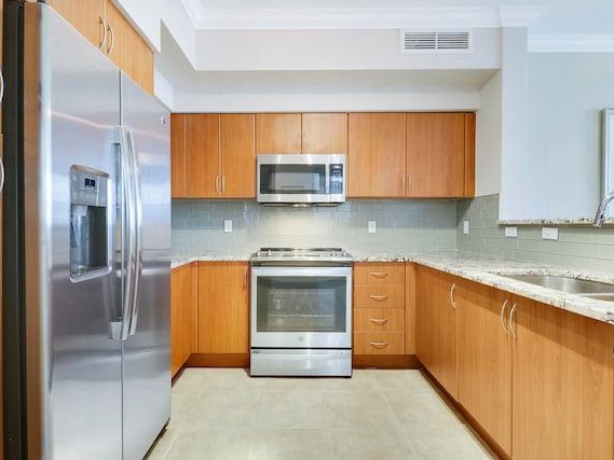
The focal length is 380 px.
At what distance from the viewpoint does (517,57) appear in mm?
2837

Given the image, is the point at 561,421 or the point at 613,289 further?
the point at 613,289

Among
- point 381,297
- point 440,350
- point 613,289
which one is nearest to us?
point 613,289

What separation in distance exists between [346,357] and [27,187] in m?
2.38

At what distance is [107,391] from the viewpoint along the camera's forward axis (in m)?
1.31

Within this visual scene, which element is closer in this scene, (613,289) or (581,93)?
(613,289)

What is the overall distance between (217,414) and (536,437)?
64.4 inches

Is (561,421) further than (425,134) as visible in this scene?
No

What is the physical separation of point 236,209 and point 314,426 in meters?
2.04

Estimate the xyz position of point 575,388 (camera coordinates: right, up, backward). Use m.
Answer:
(0.85, -0.50, -1.23)

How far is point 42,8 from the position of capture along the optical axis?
988 millimetres

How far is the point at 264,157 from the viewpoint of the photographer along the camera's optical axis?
313 centimetres

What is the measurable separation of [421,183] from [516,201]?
72cm

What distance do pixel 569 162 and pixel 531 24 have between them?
114cm

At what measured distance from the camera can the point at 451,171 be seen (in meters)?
3.24

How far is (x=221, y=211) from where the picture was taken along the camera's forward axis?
3.54 m

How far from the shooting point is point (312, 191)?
10.4 feet

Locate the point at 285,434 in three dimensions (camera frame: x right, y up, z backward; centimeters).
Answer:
(-12, -111, -204)

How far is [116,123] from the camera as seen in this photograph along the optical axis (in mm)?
1372

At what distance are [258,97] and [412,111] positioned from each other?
1298 mm

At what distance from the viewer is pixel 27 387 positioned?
39.6 inches

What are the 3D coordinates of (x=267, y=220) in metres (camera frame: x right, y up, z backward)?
(-0.38, 0.09, -3.54)

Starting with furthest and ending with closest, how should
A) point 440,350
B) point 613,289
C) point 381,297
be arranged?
point 381,297 → point 440,350 → point 613,289
